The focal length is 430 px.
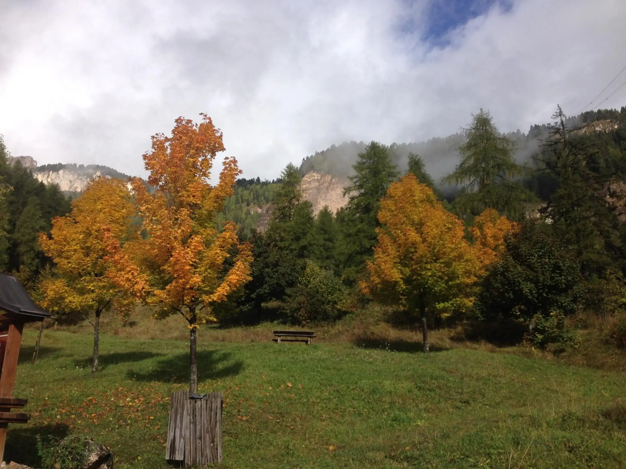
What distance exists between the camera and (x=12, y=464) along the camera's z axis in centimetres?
721

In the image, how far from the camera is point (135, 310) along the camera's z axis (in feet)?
140

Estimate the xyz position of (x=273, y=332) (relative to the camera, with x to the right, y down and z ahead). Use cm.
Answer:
(-271, 668, 2934)

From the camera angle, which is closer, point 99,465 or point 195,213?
point 99,465

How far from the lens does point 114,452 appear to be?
9539 millimetres

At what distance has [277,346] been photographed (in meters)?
24.1

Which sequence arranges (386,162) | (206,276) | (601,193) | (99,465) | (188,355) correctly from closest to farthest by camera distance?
(99,465) < (206,276) < (188,355) < (601,193) < (386,162)

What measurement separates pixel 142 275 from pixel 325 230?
5514 centimetres

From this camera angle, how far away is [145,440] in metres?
10.5

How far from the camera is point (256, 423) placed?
11883mm

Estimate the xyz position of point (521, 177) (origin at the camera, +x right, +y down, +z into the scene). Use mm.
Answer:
(19847, -5431, 41125)

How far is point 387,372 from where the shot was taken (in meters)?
17.0

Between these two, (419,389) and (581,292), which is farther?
(581,292)

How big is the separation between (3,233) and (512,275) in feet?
93.6

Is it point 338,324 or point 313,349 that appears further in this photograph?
point 338,324

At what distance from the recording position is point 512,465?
7.23 meters

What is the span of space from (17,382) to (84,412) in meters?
6.29

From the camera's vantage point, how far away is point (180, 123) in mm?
13695

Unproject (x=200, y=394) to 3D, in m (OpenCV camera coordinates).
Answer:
(-2.70, 3.84, 10.37)

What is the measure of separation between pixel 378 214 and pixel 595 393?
480 inches

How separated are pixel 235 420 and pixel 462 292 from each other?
581 inches

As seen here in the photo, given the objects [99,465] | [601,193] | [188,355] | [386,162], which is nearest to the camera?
[99,465]

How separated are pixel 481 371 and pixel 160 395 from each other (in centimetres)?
1226
